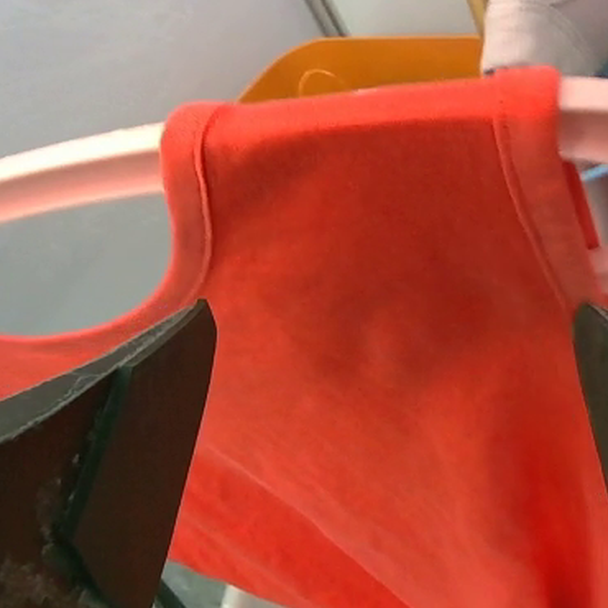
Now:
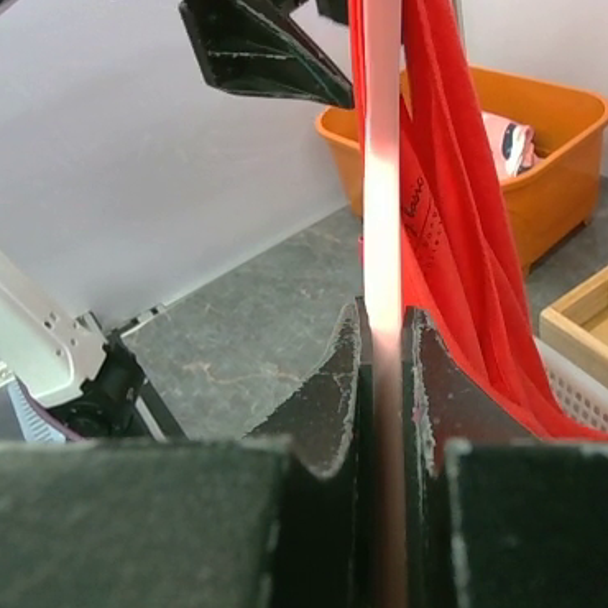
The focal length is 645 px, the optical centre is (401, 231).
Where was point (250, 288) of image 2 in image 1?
hidden
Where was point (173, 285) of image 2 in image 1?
hidden
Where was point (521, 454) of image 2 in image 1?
on the gripper
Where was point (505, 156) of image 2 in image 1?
hidden
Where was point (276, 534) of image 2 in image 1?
on the gripper
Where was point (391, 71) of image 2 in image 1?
moved
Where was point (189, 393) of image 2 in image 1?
hidden
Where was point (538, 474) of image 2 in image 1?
on the gripper
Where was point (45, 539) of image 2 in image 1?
on the gripper
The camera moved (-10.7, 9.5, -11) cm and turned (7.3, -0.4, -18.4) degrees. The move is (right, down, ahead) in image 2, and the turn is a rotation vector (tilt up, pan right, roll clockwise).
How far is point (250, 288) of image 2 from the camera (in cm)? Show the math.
Same point in image 1: hidden, so can't triangulate
Estimated depth ≈ 92.0 cm
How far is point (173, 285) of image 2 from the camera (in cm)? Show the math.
Same point in image 1: hidden, so can't triangulate
Estimated depth ≈ 99.2 cm
